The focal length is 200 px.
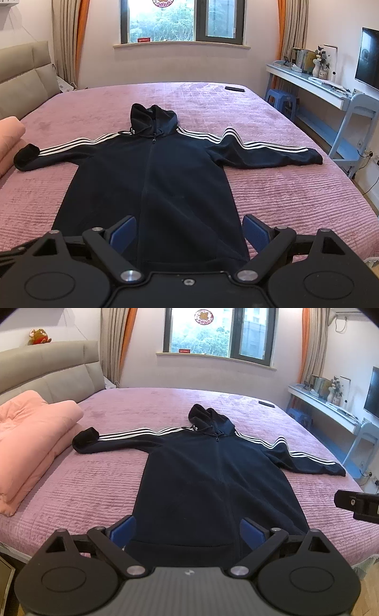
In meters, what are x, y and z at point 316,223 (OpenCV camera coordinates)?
(0.350, 0.183, 0.439)

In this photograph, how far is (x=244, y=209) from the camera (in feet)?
1.60

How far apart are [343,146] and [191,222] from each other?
6.186 ft

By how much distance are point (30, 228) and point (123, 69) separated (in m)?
2.19

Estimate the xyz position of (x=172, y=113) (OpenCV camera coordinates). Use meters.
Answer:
(-0.085, -0.202, 0.988)

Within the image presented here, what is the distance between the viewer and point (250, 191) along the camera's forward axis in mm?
545

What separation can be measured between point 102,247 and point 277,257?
71 millimetres

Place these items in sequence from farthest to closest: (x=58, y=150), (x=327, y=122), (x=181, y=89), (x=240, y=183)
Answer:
(x=327, y=122) → (x=181, y=89) → (x=58, y=150) → (x=240, y=183)

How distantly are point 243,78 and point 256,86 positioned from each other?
0.22m

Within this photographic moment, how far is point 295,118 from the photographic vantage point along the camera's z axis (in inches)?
90.18

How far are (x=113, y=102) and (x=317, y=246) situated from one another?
4.507 ft

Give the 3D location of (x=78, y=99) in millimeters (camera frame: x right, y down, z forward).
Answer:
(-881, -456, 1386)

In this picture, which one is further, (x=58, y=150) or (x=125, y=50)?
(x=125, y=50)

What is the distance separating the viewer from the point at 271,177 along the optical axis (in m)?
0.61

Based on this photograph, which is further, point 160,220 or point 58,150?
point 58,150

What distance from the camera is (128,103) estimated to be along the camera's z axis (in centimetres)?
122.7

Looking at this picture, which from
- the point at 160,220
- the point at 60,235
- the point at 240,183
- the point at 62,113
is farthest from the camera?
the point at 62,113

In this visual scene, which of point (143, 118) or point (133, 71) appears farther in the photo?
point (133, 71)

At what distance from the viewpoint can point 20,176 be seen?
1.876 feet

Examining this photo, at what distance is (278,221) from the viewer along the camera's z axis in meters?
0.45

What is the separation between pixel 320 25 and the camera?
1.66 meters

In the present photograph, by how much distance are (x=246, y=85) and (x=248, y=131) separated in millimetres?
1766

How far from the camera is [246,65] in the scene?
7.544 feet
